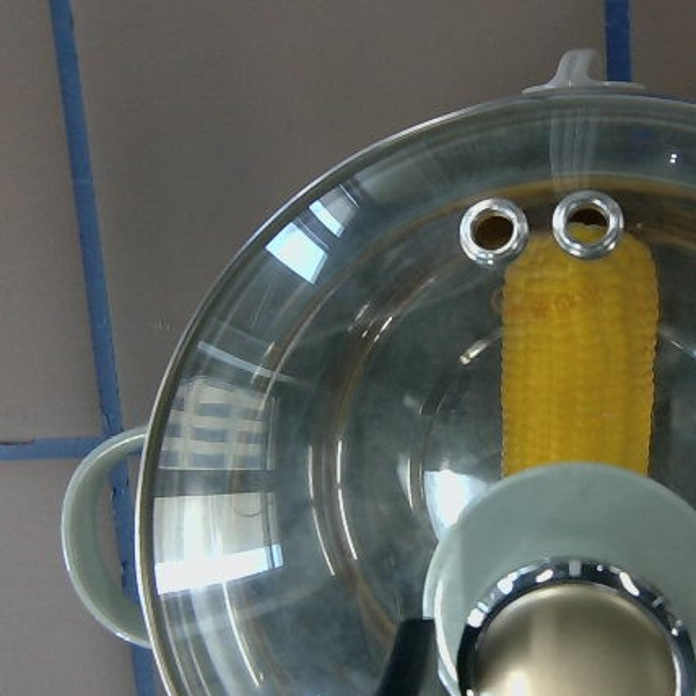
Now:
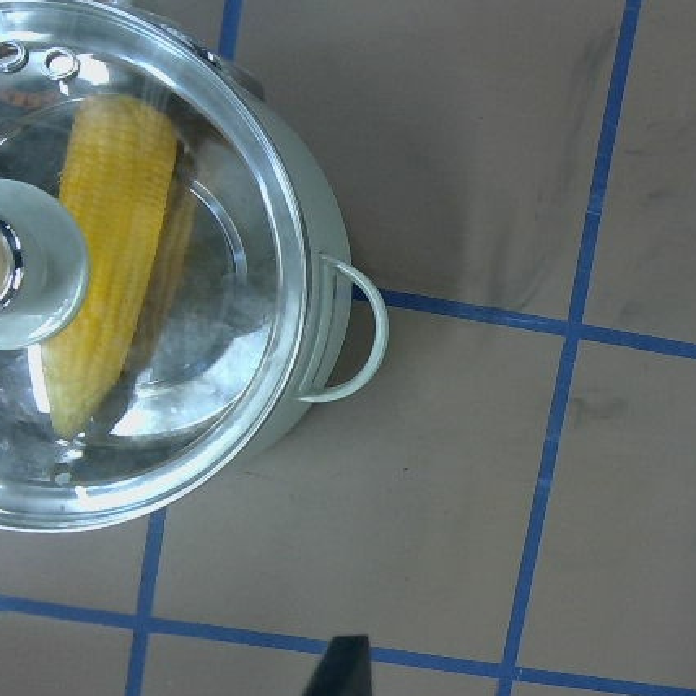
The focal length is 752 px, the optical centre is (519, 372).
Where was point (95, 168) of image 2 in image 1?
[572, 356]
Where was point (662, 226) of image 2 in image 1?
out of view
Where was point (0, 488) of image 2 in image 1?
out of view
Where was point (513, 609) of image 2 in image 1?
out of view
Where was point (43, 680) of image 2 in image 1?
out of view
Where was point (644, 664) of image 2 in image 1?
out of view
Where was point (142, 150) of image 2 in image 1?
[632, 308]
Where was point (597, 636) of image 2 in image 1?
out of view
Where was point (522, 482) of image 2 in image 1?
out of view
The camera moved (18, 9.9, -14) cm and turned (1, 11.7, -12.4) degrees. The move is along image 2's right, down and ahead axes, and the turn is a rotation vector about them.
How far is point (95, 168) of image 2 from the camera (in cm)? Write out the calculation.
In image 1: (572, 356)
Lens distortion: small
Corrected for the turn = (572, 356) rotated by (-1, -11.7, 12.4) degrees = (420, 364)
Disparity in x = 420 - 95 = 325 px
Pixels from centre = 420 - 519 = -99 px
Depth = (focal length · move right - pixels from centre · move ahead) / disparity = (752 · 18 - (-99) · (-14)) / 325 = (13536 - 1386) / 325 = 12150 / 325 = 37.4 cm
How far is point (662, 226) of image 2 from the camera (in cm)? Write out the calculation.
In image 1: out of view, so can't triangulate
Depth ≈ 49.3 cm
